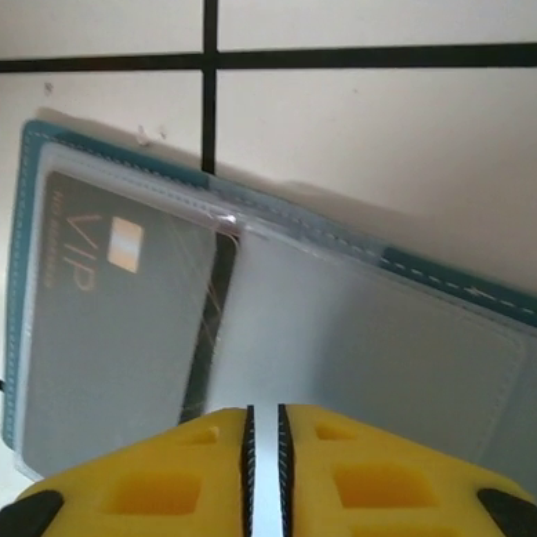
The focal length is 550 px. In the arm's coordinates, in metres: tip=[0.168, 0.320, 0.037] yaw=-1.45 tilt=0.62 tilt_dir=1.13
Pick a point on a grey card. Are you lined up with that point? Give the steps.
Grey card: at (118, 325)
Where the gripper would land if lowered straight down: (324, 385)
Gap right in the picture ≈ -0.055 m
Gap up in the picture ≈ 0.006 m
Picture right, in the arm's axes = (cos(yaw), sin(yaw)) = (cos(-1.45), sin(-1.45)) = (0.121, -0.993)
Picture up, in the arm's axes = (-sin(yaw), cos(yaw)) = (0.993, 0.121)
Move = gap right × picture right + gap up × picture up = -0.055 × (0.121, -0.993) + 0.006 × (0.993, 0.121) = (-0.001, 0.055) m
Goal = tip + move = (0.168, 0.320) + (-0.001, 0.055) = (0.167, 0.375) m
Distance to move = √((-0.001)² + 0.055²) = 0.055 m
Lined up (within 0.02 m)? 0.055 ≥ 0.02, so no
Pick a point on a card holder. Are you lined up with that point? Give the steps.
Card holder: at (366, 338)
Where the gripper would land if lowered straight down: (324, 385)
Gap right in the picture ≈ 0.009 m
Gap up in the picture ≈ 0.011 m
Picture right, in the arm's axes = (cos(yaw), sin(yaw)) = (cos(-1.45), sin(-1.45)) = (0.121, -0.993)
Picture up, in the arm's axes = (-sin(yaw), cos(yaw)) = (0.993, 0.121)
Move = gap right × picture right + gap up × picture up = 0.009 × (0.121, -0.993) + 0.011 × (0.993, 0.121) = (0.012, -0.008) m
Goal = tip + move = (0.168, 0.320) + (0.012, -0.008) = (0.180, 0.312) m
Distance to move = √(0.012² + (-0.008)²) = 0.014 m
Lined up (within 0.02 m)? 0.014 < 0.02, so yes
